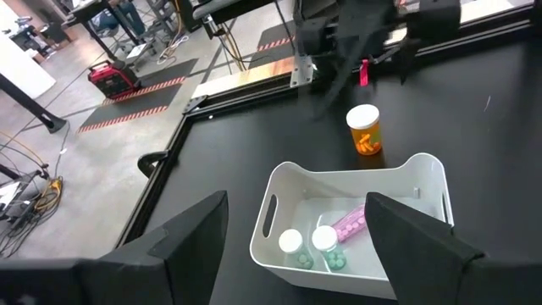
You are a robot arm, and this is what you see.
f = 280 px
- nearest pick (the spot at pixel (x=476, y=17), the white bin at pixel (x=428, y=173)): white bin at pixel (x=428, y=173)
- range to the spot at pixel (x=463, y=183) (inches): 13.1
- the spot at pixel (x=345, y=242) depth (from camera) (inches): 13.4
